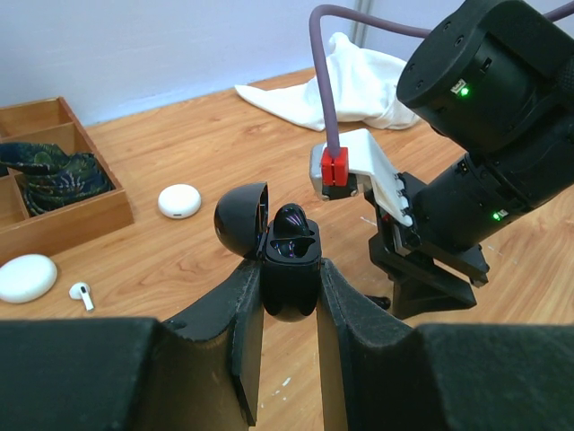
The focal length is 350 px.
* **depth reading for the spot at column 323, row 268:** 12.2 cm
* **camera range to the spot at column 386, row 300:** 34.6 cm
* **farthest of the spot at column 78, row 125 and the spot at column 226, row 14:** the spot at column 226, row 14
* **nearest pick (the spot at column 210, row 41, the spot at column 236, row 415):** the spot at column 236, row 415
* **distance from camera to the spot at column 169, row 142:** 52.8 cm
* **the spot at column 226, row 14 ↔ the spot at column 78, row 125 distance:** 33.6 cm
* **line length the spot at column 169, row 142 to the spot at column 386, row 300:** 38.7 cm
